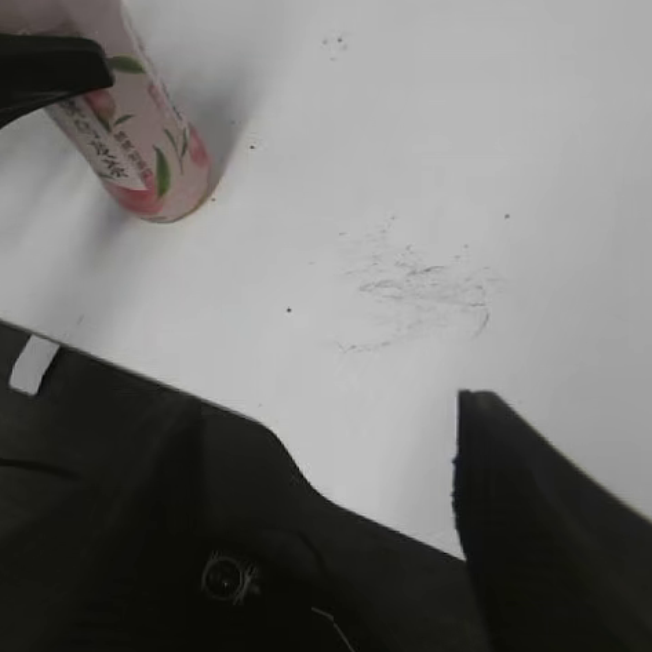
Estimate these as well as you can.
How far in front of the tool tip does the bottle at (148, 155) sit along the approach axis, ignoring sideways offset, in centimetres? 27.2 centimetres.
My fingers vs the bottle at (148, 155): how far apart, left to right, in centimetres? 9.4 centimetres to the left.
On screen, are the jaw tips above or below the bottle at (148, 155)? Below.
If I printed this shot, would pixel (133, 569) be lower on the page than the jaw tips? Yes.
